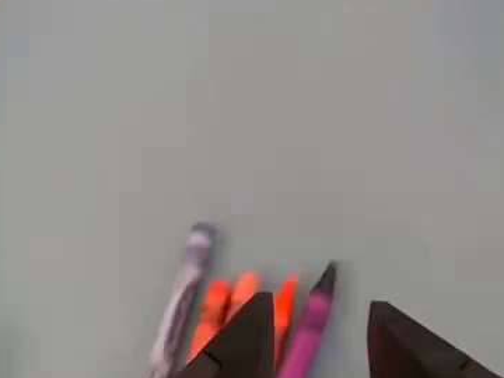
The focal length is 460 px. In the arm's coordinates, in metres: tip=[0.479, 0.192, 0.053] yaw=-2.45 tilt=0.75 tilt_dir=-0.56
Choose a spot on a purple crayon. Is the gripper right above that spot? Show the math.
Purple crayon: pixel (301, 350)
Going straight down, the gripper lands at: (348, 342)
Offset right in the image ≈ -0.014 m
Offset up in the image ≈ -0.003 m
Image right, in the arm's axes = (cos(yaw), sin(yaw)) = (cos(-2.45), sin(-2.45)) = (-0.770, -0.638)
Image up, in the arm's axes = (-sin(yaw), cos(yaw)) = (0.638, -0.770)
Move = offset right × image right + offset up × image up = -0.014 × (-0.770, -0.638) + (-0.003) × (0.638, -0.770) = (0.009, 0.011) m
New position = tip + move = (0.479, 0.192) + (0.009, 0.011) = (0.488, 0.203) m
Distance to move = √(0.009² + 0.011²) = 0.014 m
Lined up (within 0.02 m)? 0.014 < 0.02, so yes
